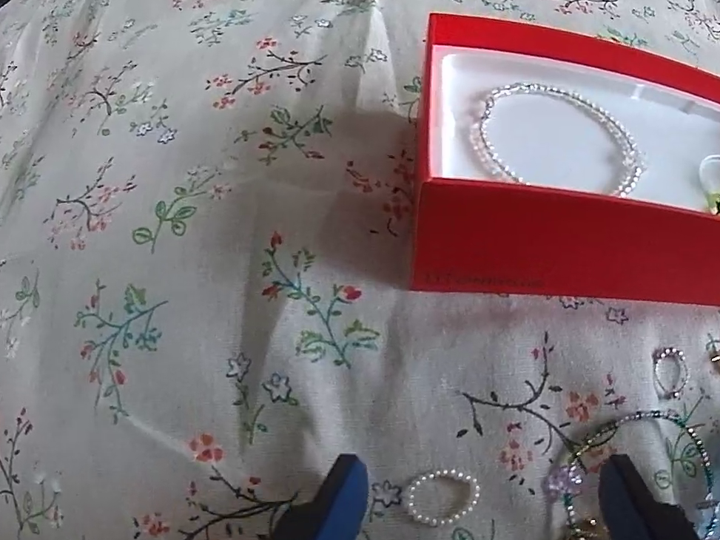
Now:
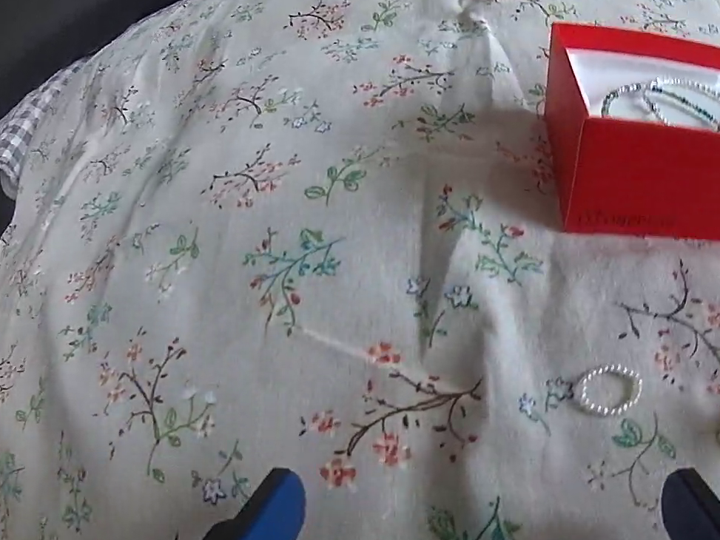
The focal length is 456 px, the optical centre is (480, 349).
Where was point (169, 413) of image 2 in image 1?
[25, 497]
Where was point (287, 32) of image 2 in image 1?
[163, 0]
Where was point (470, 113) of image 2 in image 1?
[328, 119]
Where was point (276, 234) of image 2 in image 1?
[104, 289]
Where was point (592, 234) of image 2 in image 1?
[444, 294]
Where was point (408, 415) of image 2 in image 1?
[230, 522]
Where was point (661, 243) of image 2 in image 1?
[528, 303]
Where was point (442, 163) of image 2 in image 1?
[279, 198]
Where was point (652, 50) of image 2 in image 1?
[556, 51]
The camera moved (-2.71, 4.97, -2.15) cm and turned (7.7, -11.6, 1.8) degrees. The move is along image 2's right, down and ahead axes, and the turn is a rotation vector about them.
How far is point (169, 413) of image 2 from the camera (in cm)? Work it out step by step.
Match in image 1: (25, 497)
Lens distortion: too large to triangulate
Estimated depth: about 14.1 cm
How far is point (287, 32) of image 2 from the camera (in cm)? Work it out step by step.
Match in image 1: (163, 0)
Lens distortion: too large to triangulate
Estimated depth: about 28.0 cm
